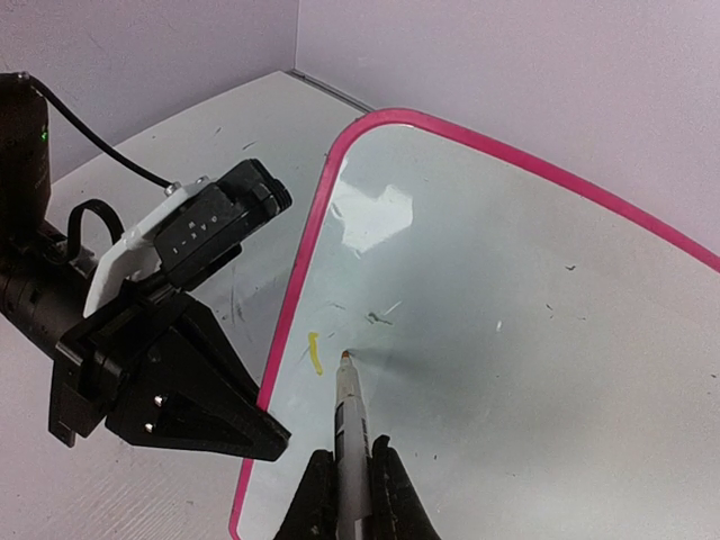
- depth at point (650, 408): 14cm
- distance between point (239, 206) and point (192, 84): 56cm
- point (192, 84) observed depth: 56cm
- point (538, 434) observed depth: 15cm
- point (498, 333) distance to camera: 14cm
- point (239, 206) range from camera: 13cm
